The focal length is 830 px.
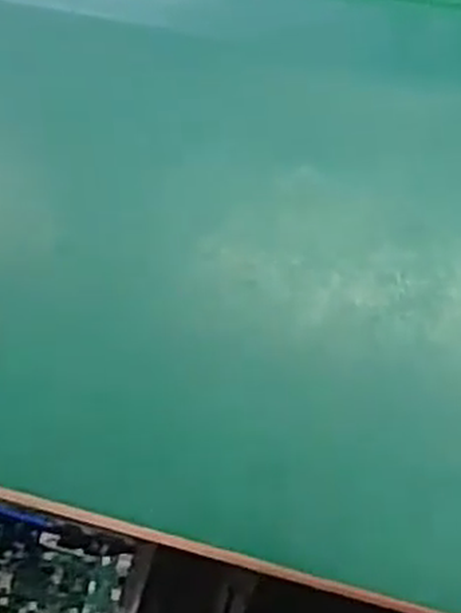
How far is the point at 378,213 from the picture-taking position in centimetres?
39.8

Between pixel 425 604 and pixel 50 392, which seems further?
pixel 50 392

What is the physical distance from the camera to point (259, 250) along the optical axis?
406 mm

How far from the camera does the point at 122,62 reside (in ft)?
1.478

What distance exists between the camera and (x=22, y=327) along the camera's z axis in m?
0.408

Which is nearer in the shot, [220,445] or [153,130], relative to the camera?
[220,445]

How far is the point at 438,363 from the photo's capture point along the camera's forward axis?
366mm

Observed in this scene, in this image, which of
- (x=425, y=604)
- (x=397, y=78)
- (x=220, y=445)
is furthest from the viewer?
(x=397, y=78)

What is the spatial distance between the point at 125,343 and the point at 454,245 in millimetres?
162

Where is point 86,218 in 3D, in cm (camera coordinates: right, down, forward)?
(-7.1, -4.5, 42.3)

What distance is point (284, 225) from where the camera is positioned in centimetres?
40.8

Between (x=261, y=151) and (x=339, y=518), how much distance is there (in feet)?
0.604

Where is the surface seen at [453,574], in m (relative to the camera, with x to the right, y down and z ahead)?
(0.091, 0.108, 0.340)

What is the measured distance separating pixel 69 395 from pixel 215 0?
231mm

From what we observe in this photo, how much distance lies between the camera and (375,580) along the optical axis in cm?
34.5

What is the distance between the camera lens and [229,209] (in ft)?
1.368

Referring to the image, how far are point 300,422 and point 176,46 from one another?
0.713 feet

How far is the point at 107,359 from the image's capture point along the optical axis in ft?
1.318

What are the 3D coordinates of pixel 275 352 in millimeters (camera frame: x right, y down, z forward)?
(21, 21, 386)

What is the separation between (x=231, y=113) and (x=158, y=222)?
0.233ft

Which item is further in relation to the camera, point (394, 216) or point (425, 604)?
point (394, 216)

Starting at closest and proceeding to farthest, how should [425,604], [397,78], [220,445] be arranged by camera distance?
[425,604] → [220,445] → [397,78]

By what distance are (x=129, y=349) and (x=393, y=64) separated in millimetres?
197
